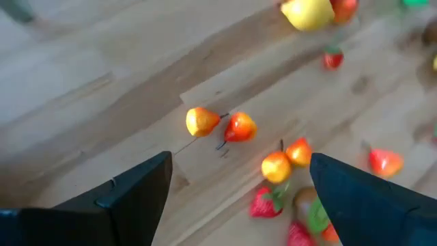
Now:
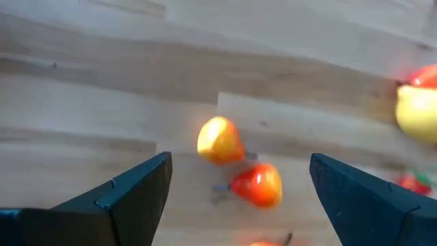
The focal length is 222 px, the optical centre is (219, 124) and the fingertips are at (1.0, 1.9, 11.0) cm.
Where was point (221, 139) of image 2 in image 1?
[199, 120]
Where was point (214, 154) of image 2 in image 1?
[203, 130]
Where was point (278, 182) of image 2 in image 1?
[248, 118]
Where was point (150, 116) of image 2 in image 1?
[153, 138]
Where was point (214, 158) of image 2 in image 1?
[205, 132]
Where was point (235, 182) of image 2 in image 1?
[226, 136]
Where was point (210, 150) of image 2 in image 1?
[199, 130]
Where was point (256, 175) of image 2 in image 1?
[234, 124]
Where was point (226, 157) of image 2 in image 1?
[211, 127]
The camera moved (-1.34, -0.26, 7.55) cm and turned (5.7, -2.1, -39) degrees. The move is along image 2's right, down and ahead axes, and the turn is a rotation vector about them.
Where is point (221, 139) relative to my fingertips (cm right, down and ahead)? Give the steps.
In image 1: (199, 120)
Lens distortion: small
With the camera's turn undone = (199, 120) rotated by (-5.7, 2.1, 39) degrees = (206, 131)
Shift in x = 206 - 221 = -15 px
Pixels from centre = 206 - 219 = -13 px
Depth = (focal length * move right - pixels from centre * move ahead) / shift = (222 * (-1.34) - (-13) * 7.55) / (-15) = (-297.48 - (-98.15)) / (-15) = -199.33 / (-15) = 13.3 cm
Right of the camera = (x - centre x) * depth / focal length = (221 - 219) * 13.3 / 222 = 0.1 cm
Down from the camera = (y - centre y) * depth / focal length = (139 - 124) * 13.3 / 222 = 0.9 cm
Offset = (right, down, depth) - fingertips = (0.1, 0.9, 13.3) - (1.0, 1.9, 11.0) = (-0.9, -1.0, 2.3) cm
Between the fingers? no
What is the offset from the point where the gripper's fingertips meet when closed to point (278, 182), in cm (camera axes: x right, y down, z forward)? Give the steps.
In image 1: (248, 118)
Lens distortion: small
With the camera's turn undone = (248, 118) rotated by (-5.7, 2.1, 39) degrees = (246, 161)
Shift in x = 246 - 278 = -32 px
Pixels from centre = 246 - 219 = 27 px
Depth = (focal length * move right - pixels from centre * move ahead) / shift = (222 * (-1.34) - 27 * 7.55) / (-32) = (-297.48 - 203.85) / (-32) = -501.33 / (-32) = 15.7 cm
Right of the camera = (x - centre x) * depth / focal length = (278 - 219) * 15.7 / 222 = 4.2 cm
Down from the camera = (y - centre y) * depth / focal length = (182 - 124) * 15.7 / 222 = 4.1 cm
Offset = (right, down, depth) - fingertips = (4.2, 4.1, 15.7) - (1.0, 1.9, 11.0) = (3.2, 2.2, 4.7) cm
Between the fingers? no
